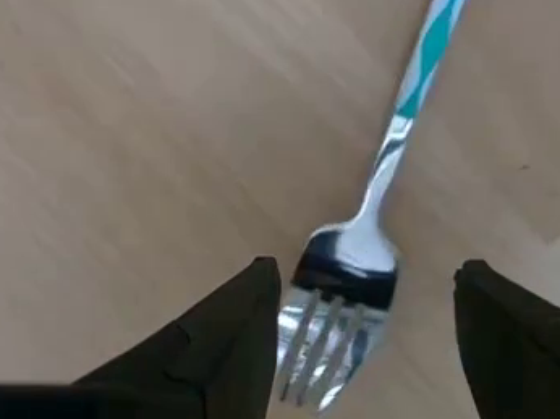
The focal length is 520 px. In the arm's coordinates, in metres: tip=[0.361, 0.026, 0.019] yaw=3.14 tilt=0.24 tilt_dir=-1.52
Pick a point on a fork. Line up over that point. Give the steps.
Fork: at (335, 309)
Where the gripper would land: (364, 258)
Gap right in the image ≈ -0.007 m
Gap up in the image ≈ -0.012 m
Image right, in the arm's axes = (cos(yaw), sin(yaw)) = (cos(3.14), sin(3.14)) = (-1.000, 0.002)
Image up, in the arm's axes = (-sin(yaw), cos(yaw)) = (-0.002, -1.000)
Move = gap right × image right + gap up × image up = -0.007 × (-1.000, 0.002) + (-0.012) × (-0.002, -1.000) = (0.007, 0.012) m
Target = tip + move = (0.361, 0.026) + (0.007, 0.012) = (0.368, 0.038) m
Distance to move = √(0.007² + 0.012²) = 0.014 m
Lined up to begin with (within 0.02 m)? 0.014 < 0.02, so yes
